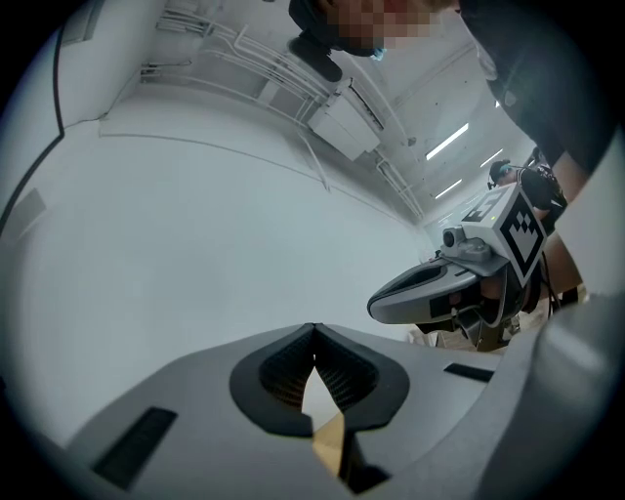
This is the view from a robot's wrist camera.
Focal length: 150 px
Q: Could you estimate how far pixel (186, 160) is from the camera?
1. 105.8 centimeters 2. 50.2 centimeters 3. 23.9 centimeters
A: 2. 50.2 centimeters
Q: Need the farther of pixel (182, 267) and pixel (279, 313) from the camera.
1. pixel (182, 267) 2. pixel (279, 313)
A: 2. pixel (279, 313)
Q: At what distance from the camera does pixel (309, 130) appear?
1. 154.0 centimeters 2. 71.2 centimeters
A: 1. 154.0 centimeters
